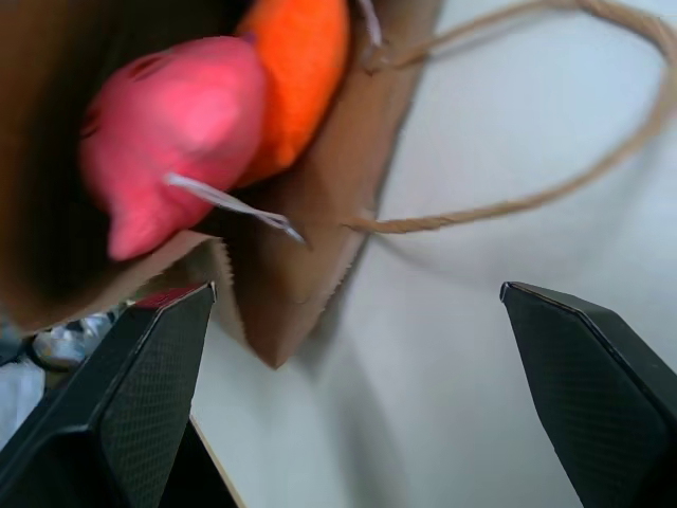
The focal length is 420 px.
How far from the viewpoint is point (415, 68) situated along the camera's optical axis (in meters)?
0.175

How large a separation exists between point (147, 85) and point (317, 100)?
0.212 ft

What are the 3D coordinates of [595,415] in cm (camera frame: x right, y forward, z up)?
(4.3, 6.8, -2.7)

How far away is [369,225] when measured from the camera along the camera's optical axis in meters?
0.165

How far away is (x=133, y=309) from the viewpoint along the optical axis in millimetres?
76

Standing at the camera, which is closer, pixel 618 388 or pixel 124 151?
pixel 618 388

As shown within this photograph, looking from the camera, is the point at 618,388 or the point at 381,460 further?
the point at 381,460

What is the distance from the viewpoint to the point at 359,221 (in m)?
0.168

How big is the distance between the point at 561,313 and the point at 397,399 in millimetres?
89

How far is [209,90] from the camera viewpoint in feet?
0.457

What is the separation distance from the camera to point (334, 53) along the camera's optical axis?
0.170m

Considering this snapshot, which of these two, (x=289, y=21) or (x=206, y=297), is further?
(x=289, y=21)

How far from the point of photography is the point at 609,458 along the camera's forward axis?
0.213ft

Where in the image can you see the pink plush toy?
[175,127]

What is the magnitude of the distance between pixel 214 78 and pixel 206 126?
18mm

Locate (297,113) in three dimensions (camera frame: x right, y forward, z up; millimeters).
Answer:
(-14, 170, 56)

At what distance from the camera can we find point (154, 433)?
6.6cm

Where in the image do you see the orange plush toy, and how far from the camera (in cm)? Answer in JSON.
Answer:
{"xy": [302, 64], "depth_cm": 16.8}

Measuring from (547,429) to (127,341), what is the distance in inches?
3.10
